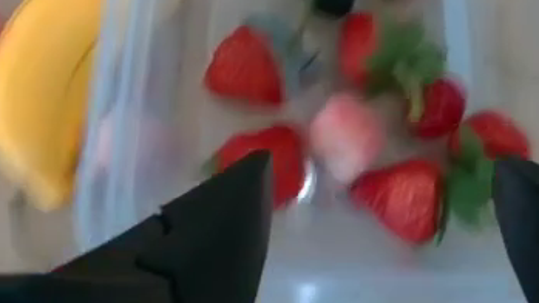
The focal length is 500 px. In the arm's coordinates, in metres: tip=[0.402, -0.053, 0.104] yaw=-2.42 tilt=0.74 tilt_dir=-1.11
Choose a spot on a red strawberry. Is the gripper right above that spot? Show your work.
Red strawberry: pixel (399, 189)
Spot straight below the gripper: (309, 218)
Error right in the image ~ 0.026 m
Error up in the image ~ 0.007 m
Image right, in the arm's axes = (cos(yaw), sin(yaw)) = (cos(-2.42), sin(-2.42)) = (-0.751, -0.661)
Image up, in the arm's axes = (-sin(yaw), cos(yaw)) = (0.661, -0.751)
Move = error right * image right + error up * image up = 0.026 * (-0.751, -0.661) + 0.007 * (0.661, -0.751) = (-0.015, -0.022) m
Goal = tip + move = (0.402, -0.053) + (-0.015, -0.022) = (0.387, -0.075) m
Distance to move = sqrt((-0.015)**2 + (-0.022)**2) = 0.027 m
Lined up (within 0.02 m)? 0.027 >= 0.02, so no
